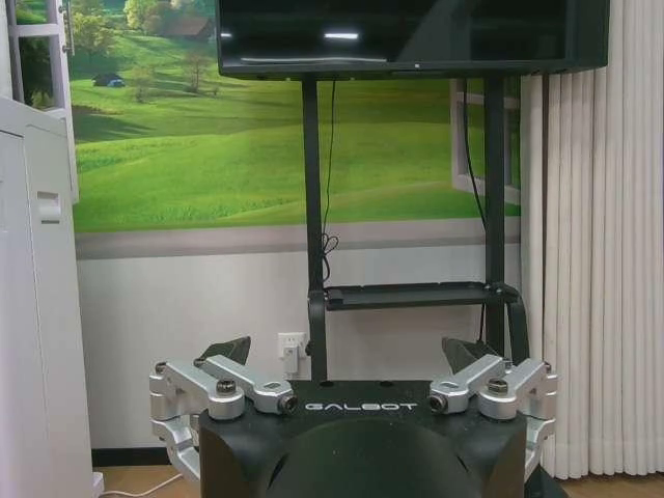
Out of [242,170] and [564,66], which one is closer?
[564,66]

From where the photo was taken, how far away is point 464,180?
126.5cm

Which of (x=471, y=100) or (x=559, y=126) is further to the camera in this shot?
(x=471, y=100)

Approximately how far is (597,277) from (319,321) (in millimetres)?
798

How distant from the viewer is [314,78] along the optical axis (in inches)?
41.42

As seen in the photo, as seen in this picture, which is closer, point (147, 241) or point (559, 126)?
point (559, 126)

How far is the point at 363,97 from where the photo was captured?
1.244 m

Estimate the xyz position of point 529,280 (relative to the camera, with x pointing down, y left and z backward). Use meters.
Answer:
(0.081, -0.580, -1.158)

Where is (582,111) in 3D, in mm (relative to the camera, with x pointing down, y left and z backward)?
(-387, -703, -1107)

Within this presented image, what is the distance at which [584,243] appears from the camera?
113.5 centimetres

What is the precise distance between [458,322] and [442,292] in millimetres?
257

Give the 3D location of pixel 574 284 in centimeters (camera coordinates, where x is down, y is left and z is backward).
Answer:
(9.2, -69.9, -114.1)

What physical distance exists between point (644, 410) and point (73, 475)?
155.5 centimetres

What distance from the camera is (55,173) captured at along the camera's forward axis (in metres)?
0.969

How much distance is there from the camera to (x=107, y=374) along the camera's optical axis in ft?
4.334

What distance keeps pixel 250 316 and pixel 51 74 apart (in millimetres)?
969

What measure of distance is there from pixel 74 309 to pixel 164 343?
0.343 metres

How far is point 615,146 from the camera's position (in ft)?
3.642

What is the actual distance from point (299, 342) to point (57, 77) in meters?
1.113

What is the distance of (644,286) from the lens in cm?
113.5

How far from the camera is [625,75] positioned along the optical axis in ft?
3.592
